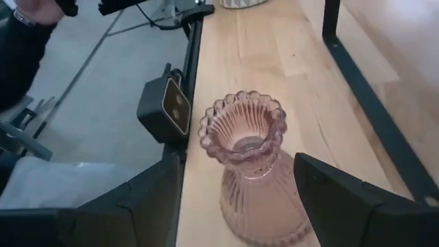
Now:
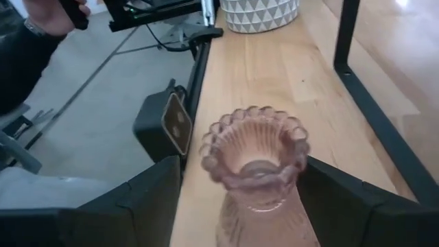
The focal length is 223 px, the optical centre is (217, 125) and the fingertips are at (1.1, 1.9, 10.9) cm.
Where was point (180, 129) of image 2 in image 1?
[179, 111]
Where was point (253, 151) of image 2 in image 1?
[244, 129]
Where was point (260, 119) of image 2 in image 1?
[248, 102]
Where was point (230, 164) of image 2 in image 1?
[224, 141]
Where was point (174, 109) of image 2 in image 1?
[173, 92]
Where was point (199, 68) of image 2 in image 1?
[194, 49]
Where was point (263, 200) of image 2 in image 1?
[251, 170]
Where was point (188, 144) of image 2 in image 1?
[188, 124]
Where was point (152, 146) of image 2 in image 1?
[155, 129]
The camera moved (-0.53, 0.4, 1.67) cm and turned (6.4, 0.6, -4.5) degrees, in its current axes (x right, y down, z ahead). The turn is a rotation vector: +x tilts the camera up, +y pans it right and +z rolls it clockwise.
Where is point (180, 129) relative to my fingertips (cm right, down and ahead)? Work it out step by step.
In image 1: (179, 111)
Lens distortion: small
With the camera's turn undone = (179, 111) rotated by (-6.4, -0.6, 4.5) degrees = (177, 133)
Parallax in y = 133 − 129 = 4 px, too small to triangulate
Estimated depth ≈ 18.6 cm
Right of the camera = (x − centre x) × depth / focal length = (180 − 217) × 18.6 / 223 = -3.1 cm
Down from the camera = (y − centre y) × depth / focal length = (129 − 125) × 18.6 / 223 = 0.3 cm
Offset = (right, down, depth) − fingertips = (-3.1, 0.3, 18.6) − (1.1, 1.9, 10.9) = (-4.2, -1.6, 7.7) cm
If I closed now, would that point be between the fingertips? no
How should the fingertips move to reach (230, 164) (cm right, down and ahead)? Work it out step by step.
In image 1: (224, 141)
Lens distortion: small, but there's too little parallax to triangulate reliably
Estimated depth ≈ 9.8 cm
Right of the camera = (x − centre x) × depth / focal length = (230 − 217) × 9.8 / 223 = 0.6 cm
Down from the camera = (y − centre y) × depth / focal length = (164 − 125) × 9.8 / 223 = 1.7 cm
Offset = (right, down, depth) − fingertips = (0.6, 1.7, 9.8) − (1.1, 1.9, 10.9) = (-0.5, -0.2, -1.1) cm
If I closed now, would that point be between the fingertips? yes
